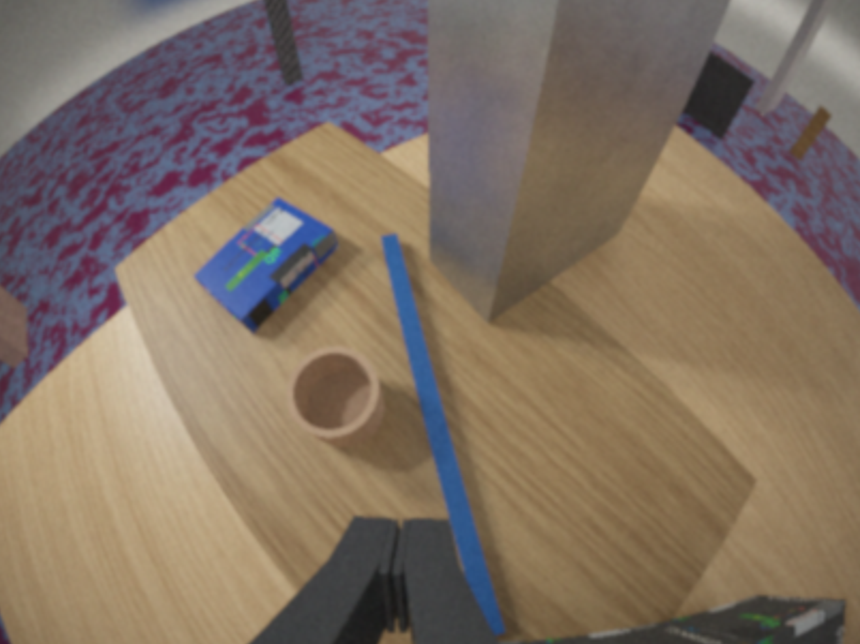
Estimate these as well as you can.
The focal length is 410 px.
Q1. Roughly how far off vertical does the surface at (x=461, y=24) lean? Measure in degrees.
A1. 0°

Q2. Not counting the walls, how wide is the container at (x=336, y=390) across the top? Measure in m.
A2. 0.044 meters

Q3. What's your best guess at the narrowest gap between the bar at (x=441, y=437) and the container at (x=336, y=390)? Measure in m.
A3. 0.021 meters

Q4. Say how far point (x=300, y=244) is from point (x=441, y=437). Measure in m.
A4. 0.165 meters

